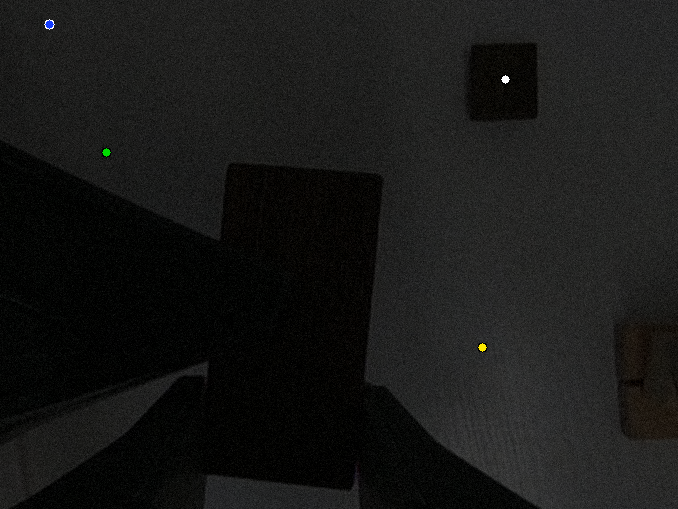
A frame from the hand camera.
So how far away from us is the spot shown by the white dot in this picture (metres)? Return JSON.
{"estimate_m": 0.333}
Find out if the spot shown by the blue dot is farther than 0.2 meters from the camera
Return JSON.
{"estimate": true}
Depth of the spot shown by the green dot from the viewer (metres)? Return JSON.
{"estimate_m": 0.367}
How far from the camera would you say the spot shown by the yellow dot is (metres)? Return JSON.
{"estimate_m": 0.341}
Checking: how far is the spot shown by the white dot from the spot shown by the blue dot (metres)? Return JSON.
{"estimate_m": 0.240}
